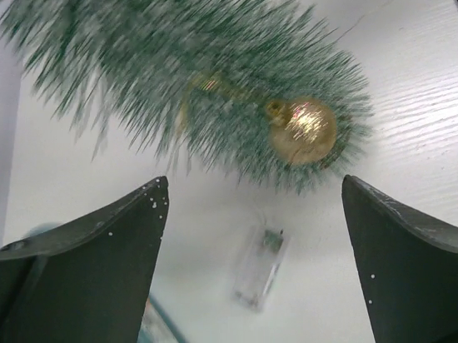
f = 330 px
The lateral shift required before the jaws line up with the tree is 5.3 centimetres left.
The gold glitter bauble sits 17.2 centimetres from the camera.
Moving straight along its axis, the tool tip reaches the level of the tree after 4.1 centimetres.
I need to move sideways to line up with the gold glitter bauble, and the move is 2.5 centimetres right.
